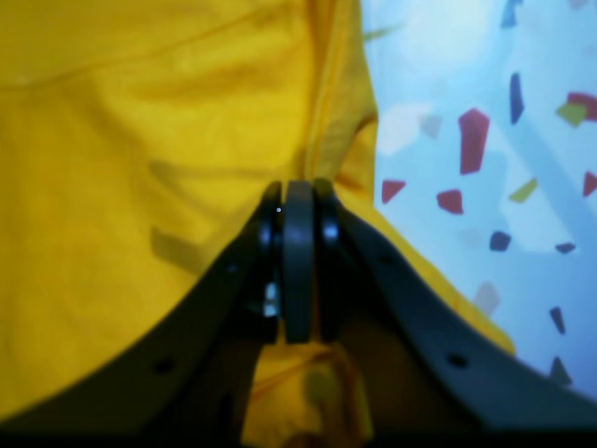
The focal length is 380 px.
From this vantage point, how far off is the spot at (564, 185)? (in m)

It's 0.118 meters away.

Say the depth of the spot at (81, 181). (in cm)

14.2 centimeters, roughly.

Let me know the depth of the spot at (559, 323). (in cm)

It's about 12.2 centimeters away.

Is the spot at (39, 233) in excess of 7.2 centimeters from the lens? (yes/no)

yes

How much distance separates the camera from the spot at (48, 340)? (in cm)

14.9 centimeters or so.

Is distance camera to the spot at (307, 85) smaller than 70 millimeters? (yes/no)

no

